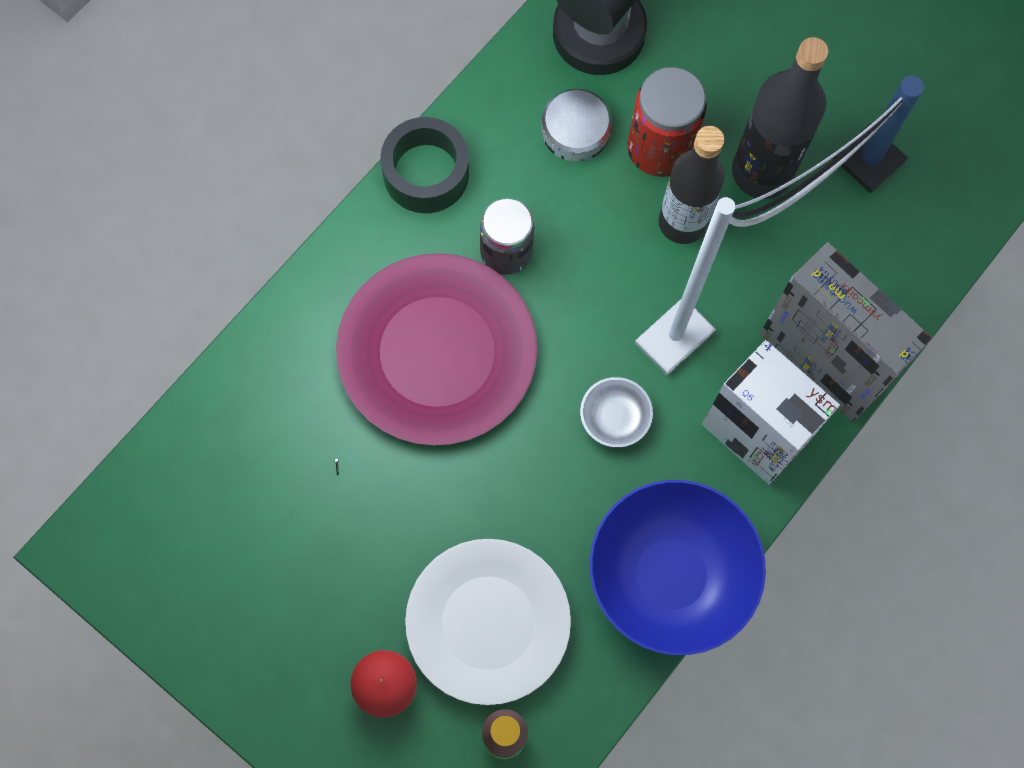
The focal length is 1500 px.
Q: What's the depth of the plate at pixel (x=488, y=621) in this frame?
a: 3.52m b: 1.68m
A: b
Q: Relative to the camera, is the point at (x=979, y=712) farther off than the point at (x=681, y=628)?
a: Yes b: No
A: a
Q: For this image, determine the depth of the point at (x=843, y=301).
a: 1.58m b: 1.02m
A: a
Q: Which of the bottle at pixel (x=782, y=124) and the point at (x=3, y=490) is at the greater distance from the camera?
a: the bottle at pixel (x=782, y=124) b: the point at (x=3, y=490)
A: b
Q: What depth would a depth sensor at the camera report for the point at (x=880, y=410)?
a: 1.95m b: 2.74m
A: b
Q: Work out how far the point at (x=222, y=440) is from the camera's viewpoint.
a: 2.57m b: 1.74m
A: b
